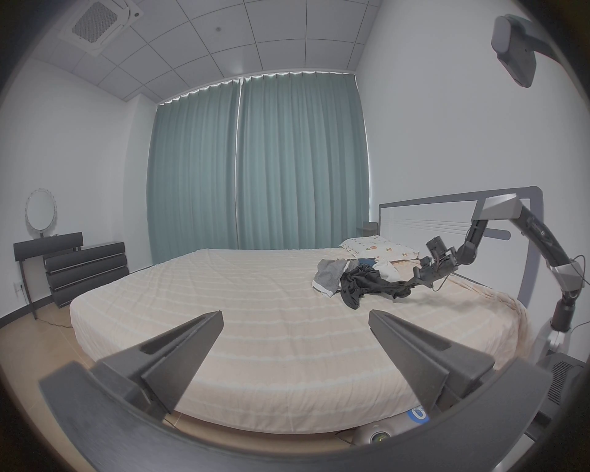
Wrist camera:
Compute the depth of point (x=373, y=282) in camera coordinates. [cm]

approximately 64.9 cm

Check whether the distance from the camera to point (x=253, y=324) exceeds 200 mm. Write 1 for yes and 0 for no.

1

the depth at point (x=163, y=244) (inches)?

approximately 81.8 in

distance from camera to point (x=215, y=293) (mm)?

approximately 661 mm

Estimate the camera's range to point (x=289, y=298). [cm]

approximately 63.5 cm

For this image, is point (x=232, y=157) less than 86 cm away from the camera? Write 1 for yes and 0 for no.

0

